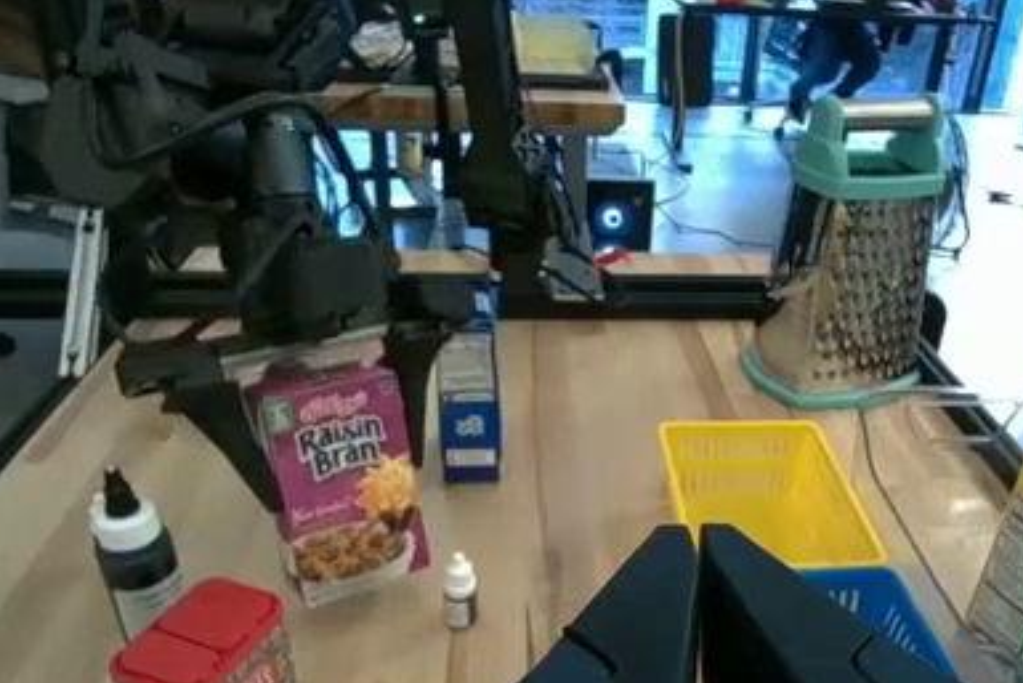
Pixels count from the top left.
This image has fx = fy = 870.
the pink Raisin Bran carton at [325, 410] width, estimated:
7cm.
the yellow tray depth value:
60cm.
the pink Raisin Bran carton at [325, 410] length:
13cm.
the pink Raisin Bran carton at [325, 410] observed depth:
44cm.
